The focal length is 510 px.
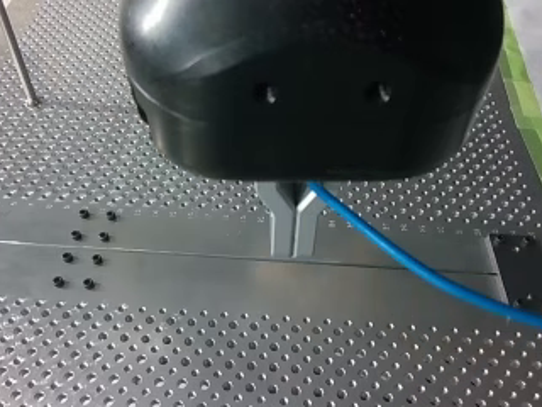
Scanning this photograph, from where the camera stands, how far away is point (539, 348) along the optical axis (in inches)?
19.16

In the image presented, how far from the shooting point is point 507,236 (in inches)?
22.48

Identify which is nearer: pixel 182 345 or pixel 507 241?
pixel 182 345

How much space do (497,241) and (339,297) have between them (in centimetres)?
19.0

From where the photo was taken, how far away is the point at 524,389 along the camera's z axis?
1.507ft

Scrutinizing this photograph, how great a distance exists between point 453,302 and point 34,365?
15.76 inches

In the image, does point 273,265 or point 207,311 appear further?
point 273,265

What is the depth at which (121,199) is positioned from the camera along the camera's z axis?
588 millimetres

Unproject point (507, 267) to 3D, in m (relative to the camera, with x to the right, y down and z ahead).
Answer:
(0.245, 0.066, 0.544)

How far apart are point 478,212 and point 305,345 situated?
0.267m

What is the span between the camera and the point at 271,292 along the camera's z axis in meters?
0.513

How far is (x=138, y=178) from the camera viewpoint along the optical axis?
61.2 cm

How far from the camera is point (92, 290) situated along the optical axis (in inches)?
19.89

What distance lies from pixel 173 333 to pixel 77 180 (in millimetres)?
241

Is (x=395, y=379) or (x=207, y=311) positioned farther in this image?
(x=207, y=311)

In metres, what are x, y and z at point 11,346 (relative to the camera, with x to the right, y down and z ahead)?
(-0.238, 0.131, 0.462)

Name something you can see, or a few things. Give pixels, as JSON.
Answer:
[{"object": "blue cable", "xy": [434, 277]}]

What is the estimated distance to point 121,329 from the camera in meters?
0.478
